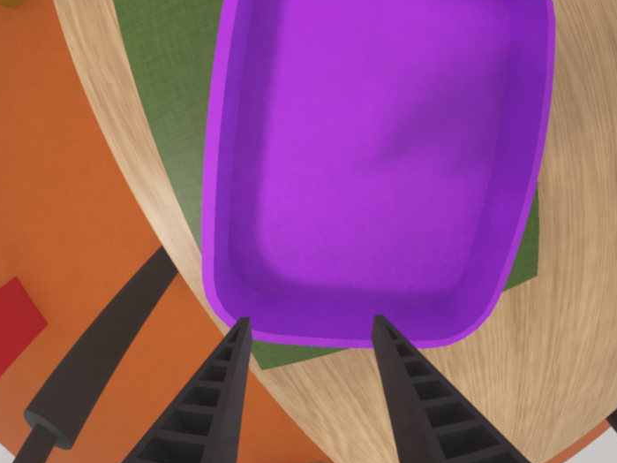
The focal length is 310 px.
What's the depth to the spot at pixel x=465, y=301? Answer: approx. 7.7 inches
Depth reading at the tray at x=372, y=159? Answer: approx. 7.1 inches
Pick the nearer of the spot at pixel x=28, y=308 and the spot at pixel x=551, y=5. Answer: the spot at pixel x=551, y=5
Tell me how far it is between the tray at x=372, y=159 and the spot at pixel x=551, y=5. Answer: approx. 6.2 inches
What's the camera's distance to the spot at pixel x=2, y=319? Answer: approx. 31.0 inches
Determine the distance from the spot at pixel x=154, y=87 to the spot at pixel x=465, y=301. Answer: approx. 9.9 inches
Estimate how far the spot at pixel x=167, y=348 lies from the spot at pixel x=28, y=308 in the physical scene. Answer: approx. 27.8 inches
